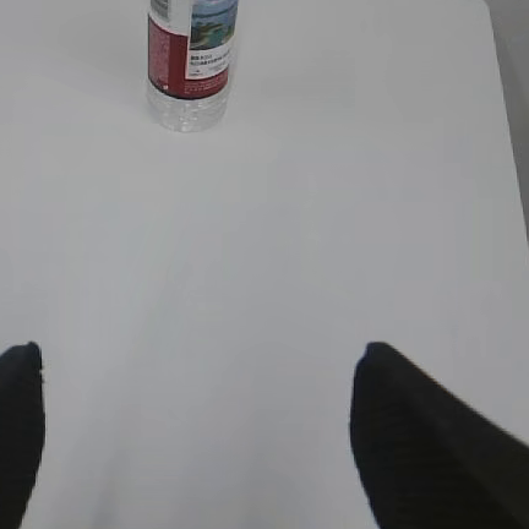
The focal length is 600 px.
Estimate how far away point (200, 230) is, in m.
0.413
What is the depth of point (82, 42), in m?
0.520
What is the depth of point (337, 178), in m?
0.453
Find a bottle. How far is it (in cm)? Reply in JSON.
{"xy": [194, 0], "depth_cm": 37.7}
